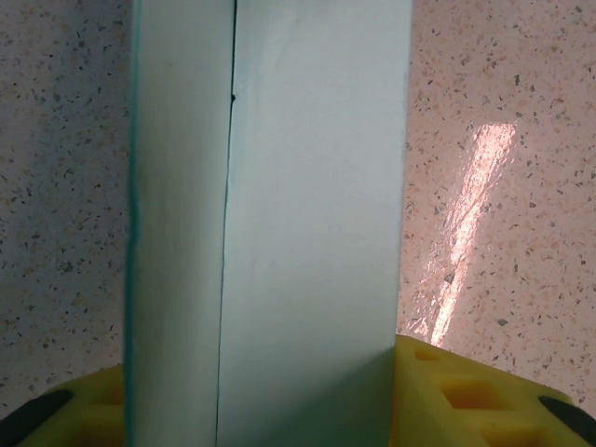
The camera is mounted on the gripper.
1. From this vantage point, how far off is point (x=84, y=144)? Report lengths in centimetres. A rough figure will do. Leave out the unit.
18
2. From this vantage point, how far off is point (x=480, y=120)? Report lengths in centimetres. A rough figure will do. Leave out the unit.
18
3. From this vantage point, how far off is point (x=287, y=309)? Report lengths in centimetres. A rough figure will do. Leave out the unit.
8
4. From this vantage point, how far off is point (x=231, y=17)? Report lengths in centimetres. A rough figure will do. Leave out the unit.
7
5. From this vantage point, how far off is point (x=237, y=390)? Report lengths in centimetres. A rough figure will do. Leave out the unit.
7
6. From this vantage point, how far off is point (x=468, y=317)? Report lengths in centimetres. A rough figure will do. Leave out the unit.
18
